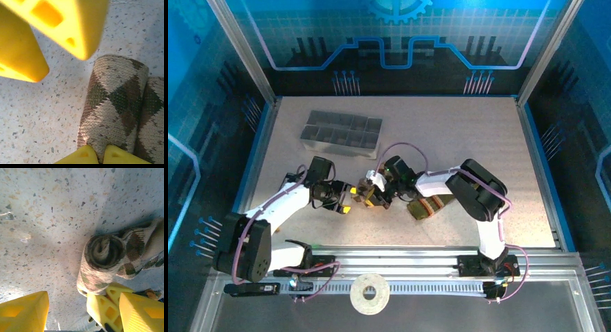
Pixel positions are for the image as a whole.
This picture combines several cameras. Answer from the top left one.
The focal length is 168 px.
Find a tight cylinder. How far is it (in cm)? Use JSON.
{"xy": [110, 105], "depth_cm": 9.3}
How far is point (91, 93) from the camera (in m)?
0.100
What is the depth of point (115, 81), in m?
0.098
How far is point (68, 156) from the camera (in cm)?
7.8
